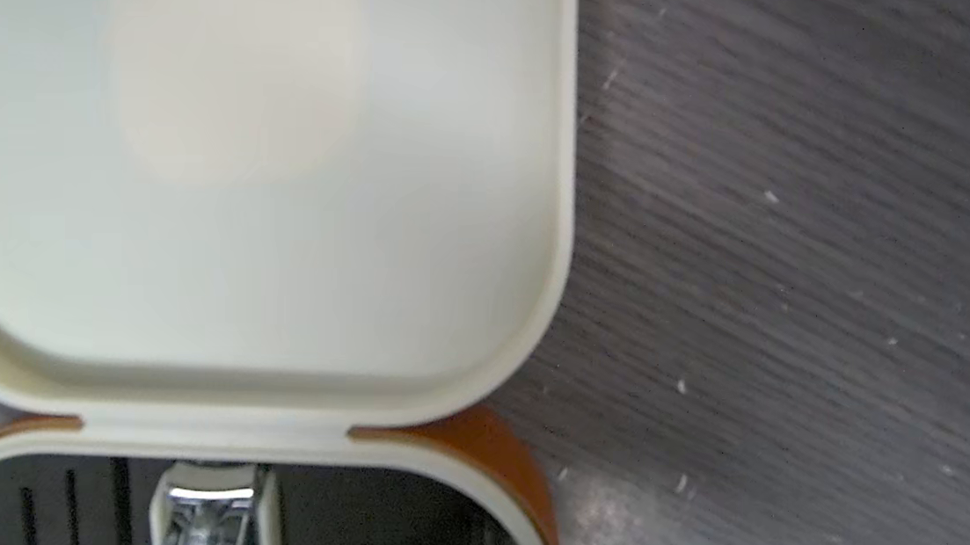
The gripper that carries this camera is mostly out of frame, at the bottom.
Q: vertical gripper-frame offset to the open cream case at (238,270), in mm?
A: up: 40
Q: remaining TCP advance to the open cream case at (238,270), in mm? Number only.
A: 14
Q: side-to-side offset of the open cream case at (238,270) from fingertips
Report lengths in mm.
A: left: 40
